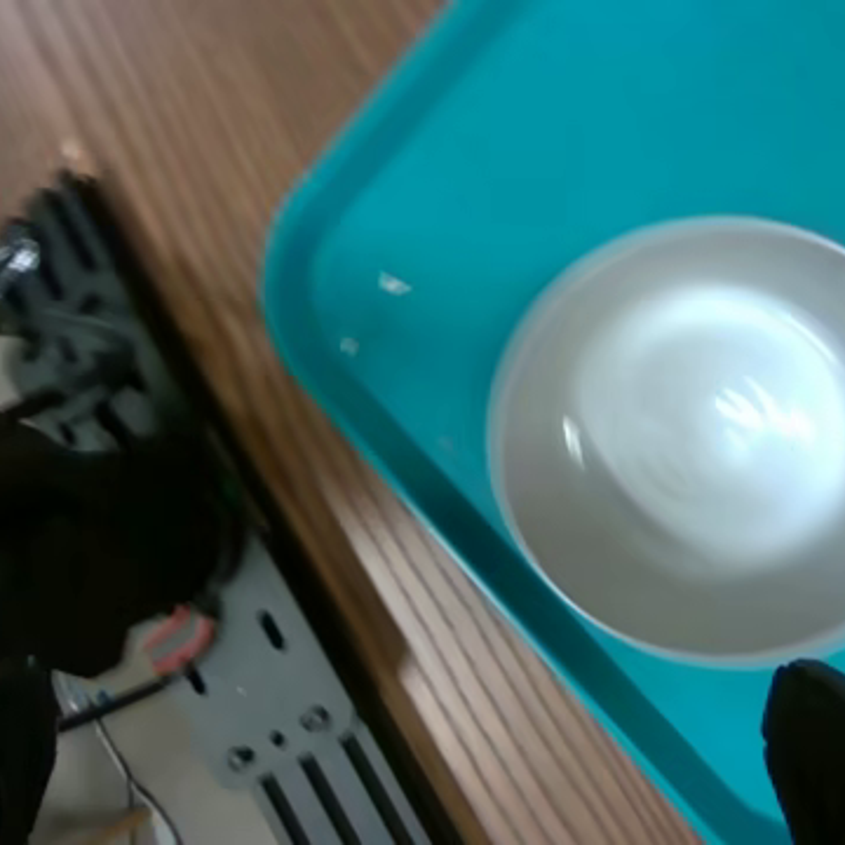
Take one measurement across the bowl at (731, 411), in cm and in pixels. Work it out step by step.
Physical span ≈ 13.3 cm
Edges: (732, 219), (732, 665)
Span in the image = 665 − 219 = 446 px
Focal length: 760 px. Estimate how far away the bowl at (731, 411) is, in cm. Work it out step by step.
Depth = focal length × physical span / span in the image = 760 × 13.3 / 446 = 22.7 cm
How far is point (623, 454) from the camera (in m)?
0.254
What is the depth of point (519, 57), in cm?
26.3
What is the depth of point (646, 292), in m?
0.244
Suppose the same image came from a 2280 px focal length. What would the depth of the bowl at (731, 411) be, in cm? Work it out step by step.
Depth = focal length × physical span / span in the image = 2280 × 13.3 / 446 = 68.0 cm
